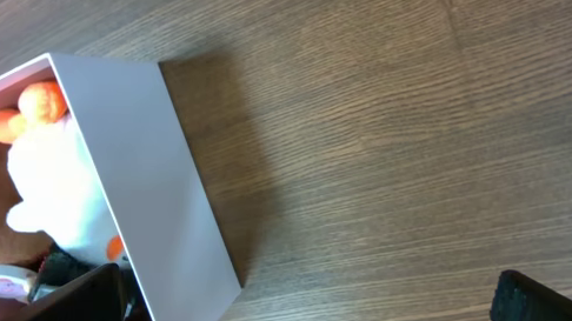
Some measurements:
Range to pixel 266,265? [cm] 29.8 centimetres
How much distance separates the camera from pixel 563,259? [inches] 9.1 inches
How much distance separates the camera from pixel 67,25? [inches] 12.5 inches
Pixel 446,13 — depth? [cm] 22.6 centimetres
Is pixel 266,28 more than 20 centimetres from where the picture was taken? yes
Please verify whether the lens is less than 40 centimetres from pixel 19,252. yes
